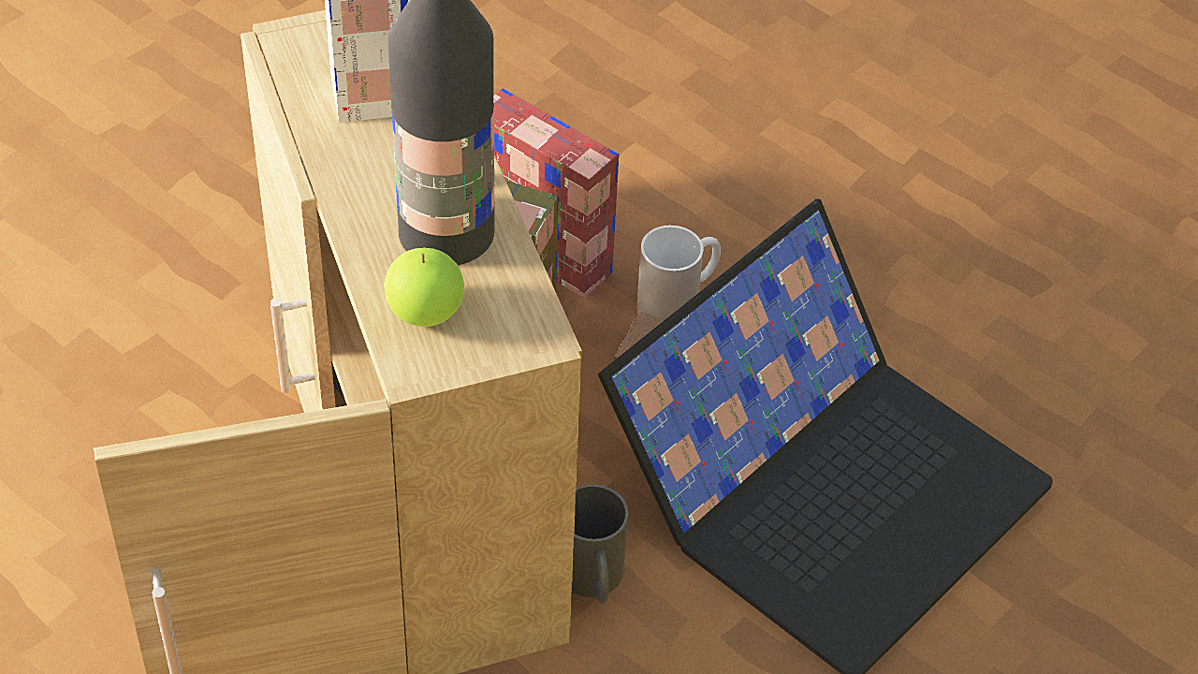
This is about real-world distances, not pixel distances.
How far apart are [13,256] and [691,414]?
0.855 metres

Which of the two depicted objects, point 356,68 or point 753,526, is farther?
point 753,526

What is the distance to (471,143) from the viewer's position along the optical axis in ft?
5.908

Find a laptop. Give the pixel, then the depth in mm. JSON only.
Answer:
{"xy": [810, 452], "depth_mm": 2340}

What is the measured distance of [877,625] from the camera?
7.196 ft

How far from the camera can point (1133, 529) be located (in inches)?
90.59

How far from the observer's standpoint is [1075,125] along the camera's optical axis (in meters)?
2.721

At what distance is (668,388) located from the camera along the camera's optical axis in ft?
7.302

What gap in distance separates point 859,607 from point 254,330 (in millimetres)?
770

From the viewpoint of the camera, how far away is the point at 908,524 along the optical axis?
2280mm

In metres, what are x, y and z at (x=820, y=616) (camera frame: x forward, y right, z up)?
(2.199, 0.231, -0.291)

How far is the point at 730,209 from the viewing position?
8.533ft

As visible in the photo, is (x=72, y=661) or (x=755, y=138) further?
(x=755, y=138)

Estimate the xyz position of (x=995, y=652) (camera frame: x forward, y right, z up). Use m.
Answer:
(2.191, 0.412, -0.327)

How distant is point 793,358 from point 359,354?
0.504 meters

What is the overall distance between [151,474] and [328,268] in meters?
0.466

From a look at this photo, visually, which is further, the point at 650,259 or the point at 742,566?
the point at 650,259

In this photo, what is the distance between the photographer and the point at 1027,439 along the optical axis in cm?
237.8
